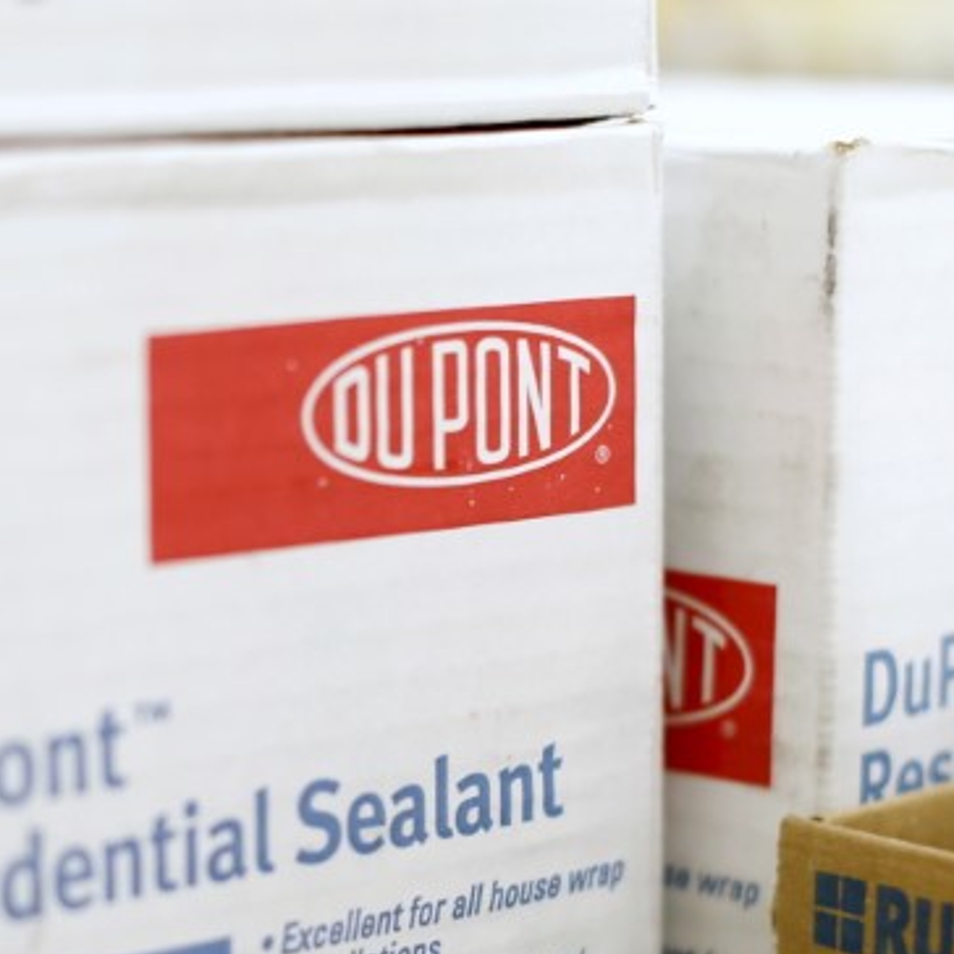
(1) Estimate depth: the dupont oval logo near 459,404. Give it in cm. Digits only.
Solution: 69.0
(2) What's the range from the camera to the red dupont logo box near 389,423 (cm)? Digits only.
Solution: 68.2
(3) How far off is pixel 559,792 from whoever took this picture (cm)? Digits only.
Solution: 71.6
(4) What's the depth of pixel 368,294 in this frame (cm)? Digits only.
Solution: 67.5
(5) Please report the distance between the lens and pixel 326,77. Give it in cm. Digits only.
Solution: 66.9
